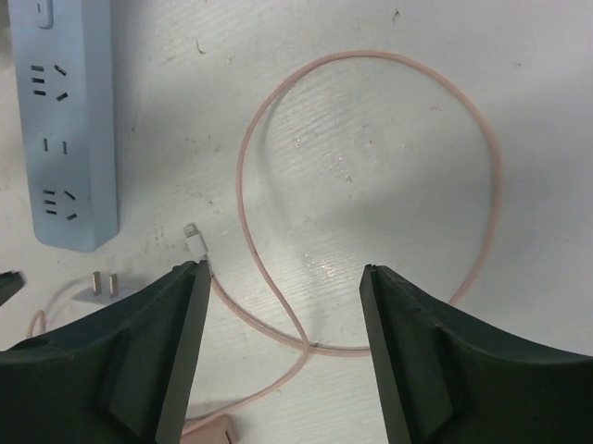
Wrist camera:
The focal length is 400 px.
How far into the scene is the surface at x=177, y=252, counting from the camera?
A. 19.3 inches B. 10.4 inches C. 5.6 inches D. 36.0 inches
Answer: B. 10.4 inches
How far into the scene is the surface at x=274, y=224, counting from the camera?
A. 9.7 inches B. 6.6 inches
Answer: A. 9.7 inches
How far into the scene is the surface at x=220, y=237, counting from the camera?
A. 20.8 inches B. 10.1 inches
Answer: B. 10.1 inches
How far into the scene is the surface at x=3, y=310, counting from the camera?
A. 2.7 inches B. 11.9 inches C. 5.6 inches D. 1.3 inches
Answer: B. 11.9 inches
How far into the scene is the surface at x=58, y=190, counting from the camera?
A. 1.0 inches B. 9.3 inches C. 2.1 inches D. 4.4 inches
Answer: B. 9.3 inches
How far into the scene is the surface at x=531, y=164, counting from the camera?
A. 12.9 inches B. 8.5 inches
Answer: B. 8.5 inches
